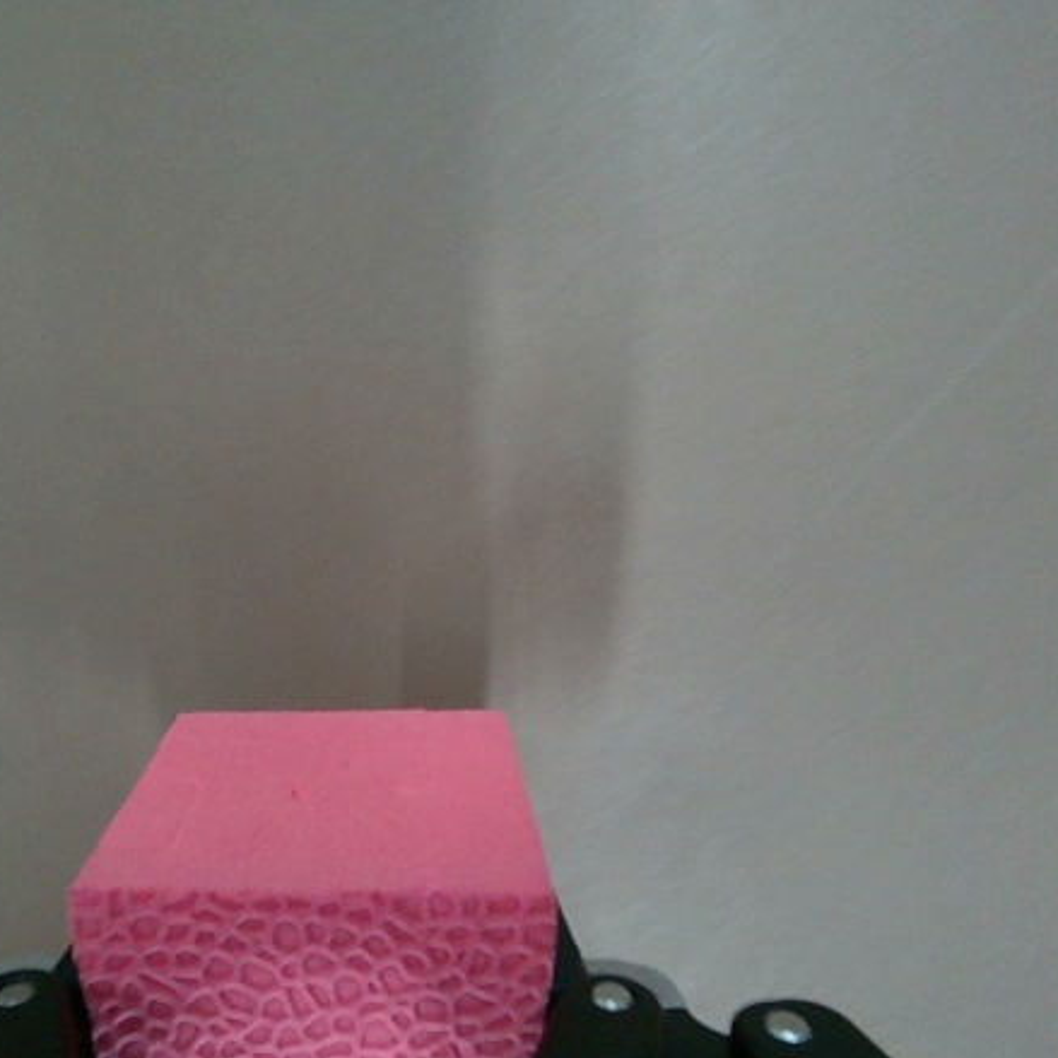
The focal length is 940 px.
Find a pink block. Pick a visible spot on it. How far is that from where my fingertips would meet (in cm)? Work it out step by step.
Where the fingertips would meet: pixel (337, 941), depth ~ 16.4 cm
Pink block: pixel (316, 914), depth ~ 12.0 cm
Forward = object depth - fingertip depth = 12.0 - 16.4 = -4.4 cm
Right of the fingertips ~ 0.0 cm
Down from the fingertips ~ -2.0 cm
Straight-line distance = sqrt(forward**2 + right**2 + down**2) = sqrt((-4.4)**2 + 0.0**2 + (-2.0)**2) = 4.8 cm
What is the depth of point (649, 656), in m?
0.191
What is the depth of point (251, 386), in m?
0.190
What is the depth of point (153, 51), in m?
0.180
